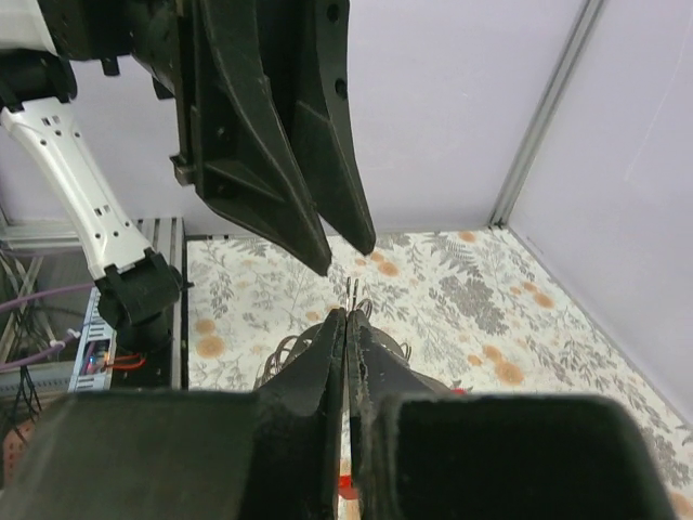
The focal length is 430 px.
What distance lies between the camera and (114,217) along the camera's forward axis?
1.560ft

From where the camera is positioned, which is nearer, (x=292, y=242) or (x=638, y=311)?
(x=292, y=242)

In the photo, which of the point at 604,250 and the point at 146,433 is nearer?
the point at 146,433

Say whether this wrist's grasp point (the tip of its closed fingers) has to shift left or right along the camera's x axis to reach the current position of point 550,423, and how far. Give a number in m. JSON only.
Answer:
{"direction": "right", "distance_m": 0.016}

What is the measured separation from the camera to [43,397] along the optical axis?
1.667ft

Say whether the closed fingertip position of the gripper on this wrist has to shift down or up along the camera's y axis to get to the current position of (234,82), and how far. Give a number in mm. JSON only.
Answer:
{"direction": "up", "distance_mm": 91}

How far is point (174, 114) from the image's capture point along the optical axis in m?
0.695

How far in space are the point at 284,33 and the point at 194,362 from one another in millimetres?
491

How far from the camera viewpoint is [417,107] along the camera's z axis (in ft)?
2.640

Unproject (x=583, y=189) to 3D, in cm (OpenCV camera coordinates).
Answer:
(45.1, -14.7, 81.5)

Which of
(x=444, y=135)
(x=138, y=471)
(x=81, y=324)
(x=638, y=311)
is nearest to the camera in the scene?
(x=138, y=471)

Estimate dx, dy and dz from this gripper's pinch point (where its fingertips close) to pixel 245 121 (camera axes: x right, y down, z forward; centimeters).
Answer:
(-4.2, -7.7, 2.4)

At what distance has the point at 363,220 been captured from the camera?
20.3 centimetres

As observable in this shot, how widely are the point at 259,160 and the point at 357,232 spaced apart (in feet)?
0.186

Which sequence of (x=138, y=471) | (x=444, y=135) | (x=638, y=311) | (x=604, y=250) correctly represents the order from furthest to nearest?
(x=444, y=135), (x=604, y=250), (x=638, y=311), (x=138, y=471)

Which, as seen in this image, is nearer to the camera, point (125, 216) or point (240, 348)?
point (125, 216)

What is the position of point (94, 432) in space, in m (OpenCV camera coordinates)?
(-0.020, 0.013, 0.032)

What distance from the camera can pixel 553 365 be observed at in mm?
681

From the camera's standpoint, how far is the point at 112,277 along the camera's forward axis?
0.469 meters

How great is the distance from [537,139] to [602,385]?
516 mm

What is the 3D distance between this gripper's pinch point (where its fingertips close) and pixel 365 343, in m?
0.042

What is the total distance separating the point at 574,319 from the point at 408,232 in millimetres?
361

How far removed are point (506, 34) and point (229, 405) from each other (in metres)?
0.888

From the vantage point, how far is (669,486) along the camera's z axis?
21.62 inches

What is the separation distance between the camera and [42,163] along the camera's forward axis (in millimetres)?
439

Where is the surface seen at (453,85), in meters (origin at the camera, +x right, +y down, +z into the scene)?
(0.194, -0.339, 0.794)

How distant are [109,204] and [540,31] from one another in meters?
0.776
